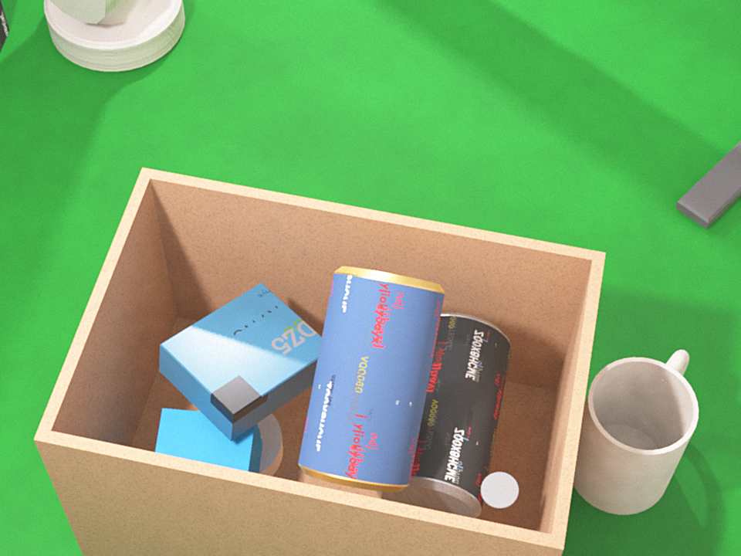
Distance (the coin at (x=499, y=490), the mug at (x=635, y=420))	17.4 centimetres
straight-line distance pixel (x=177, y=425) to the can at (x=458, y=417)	18.2 centimetres
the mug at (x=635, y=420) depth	93.1 centimetres
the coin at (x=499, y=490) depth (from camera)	79.8 centimetres
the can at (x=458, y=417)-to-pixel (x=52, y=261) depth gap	20.9 centimetres
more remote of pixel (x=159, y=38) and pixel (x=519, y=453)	pixel (x=159, y=38)
